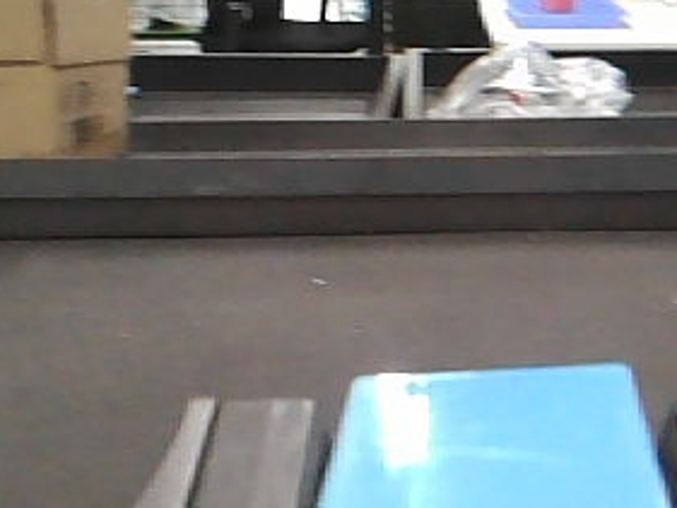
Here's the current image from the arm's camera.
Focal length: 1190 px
Prompt: What's the depth to the blue block at (492, 506)? A rough figure will do.
Response: about 9 cm

Prompt: depth of pixel (234, 220)
A rough figure will do.
Response: about 109 cm

Prompt: How far is pixel (446, 278) from the blue block at (492, 506)? A rough figure will do.
Response: about 90 cm

Prompt: In this photo, does pixel (490, 162) lie less than 140 cm from the point the shot was taken from? Write 1 for yes and 0 for no.
Response: 1

